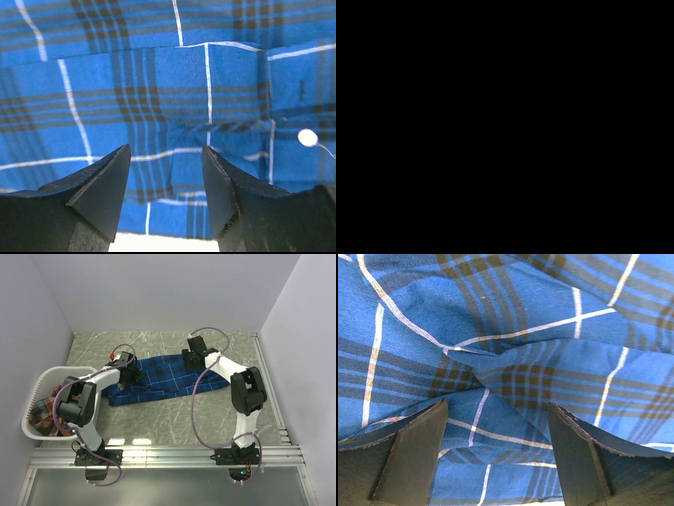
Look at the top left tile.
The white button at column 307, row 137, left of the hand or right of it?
right
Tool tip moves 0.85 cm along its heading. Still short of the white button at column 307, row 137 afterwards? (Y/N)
Y
